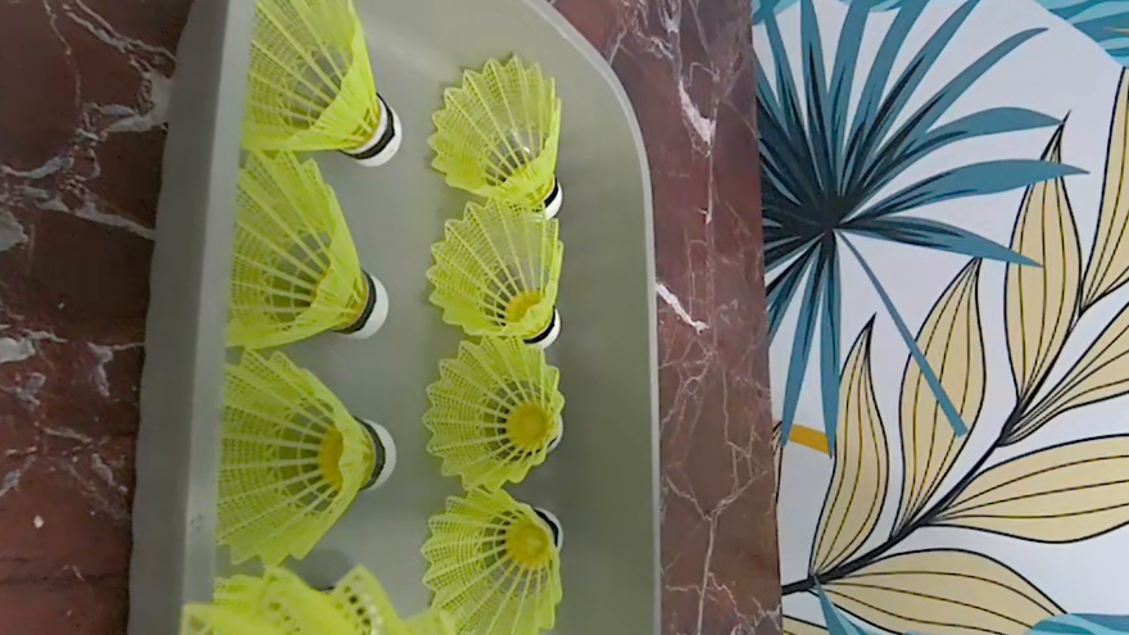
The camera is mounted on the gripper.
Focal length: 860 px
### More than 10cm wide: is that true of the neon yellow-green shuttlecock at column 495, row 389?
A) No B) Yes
A

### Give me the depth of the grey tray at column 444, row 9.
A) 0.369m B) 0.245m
A

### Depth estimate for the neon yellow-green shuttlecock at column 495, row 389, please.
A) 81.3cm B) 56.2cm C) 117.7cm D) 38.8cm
D

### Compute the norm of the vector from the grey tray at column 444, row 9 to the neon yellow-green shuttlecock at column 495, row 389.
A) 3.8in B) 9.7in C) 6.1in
C

